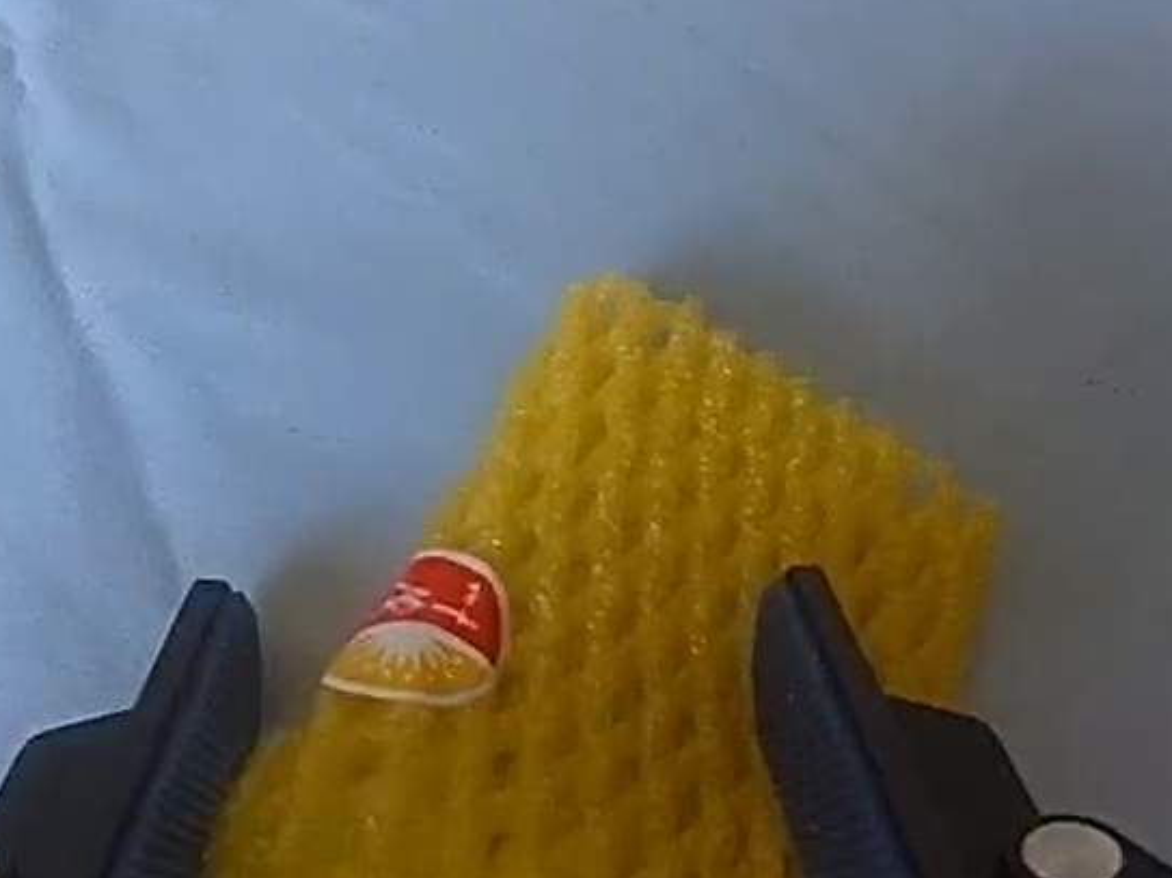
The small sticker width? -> Around 1.5 centimeters
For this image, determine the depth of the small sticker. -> Around 11.1 centimeters
